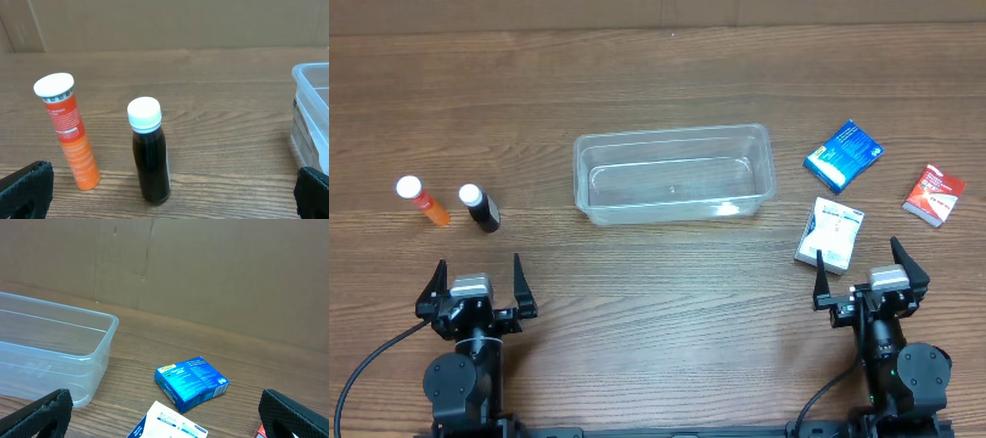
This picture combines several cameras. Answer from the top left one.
Is the dark bottle at <149, 149> inside 10 inches of the manipulator's finger tips?
=> Yes.
Distance from the end of the fingers to the orange tube at <67, 130>, please. (in inches)
=> 7.0
